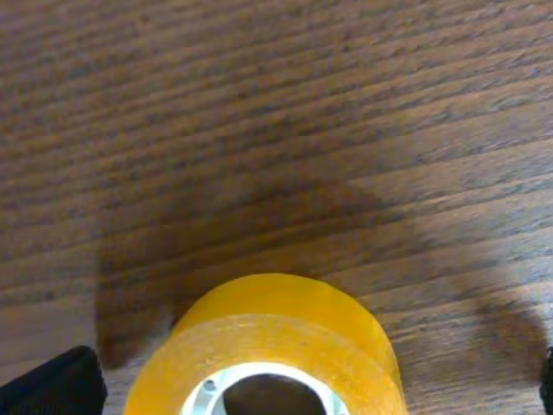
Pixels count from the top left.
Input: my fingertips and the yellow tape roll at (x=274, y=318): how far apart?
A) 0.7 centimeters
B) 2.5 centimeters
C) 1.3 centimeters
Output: B
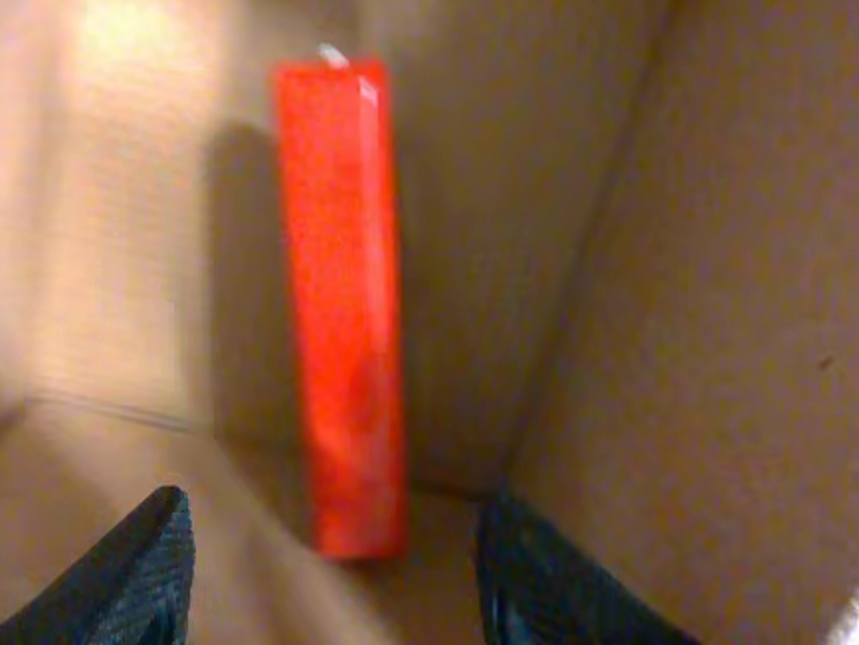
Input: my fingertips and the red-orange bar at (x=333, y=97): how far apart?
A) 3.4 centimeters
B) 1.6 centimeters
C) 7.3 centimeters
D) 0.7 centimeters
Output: C
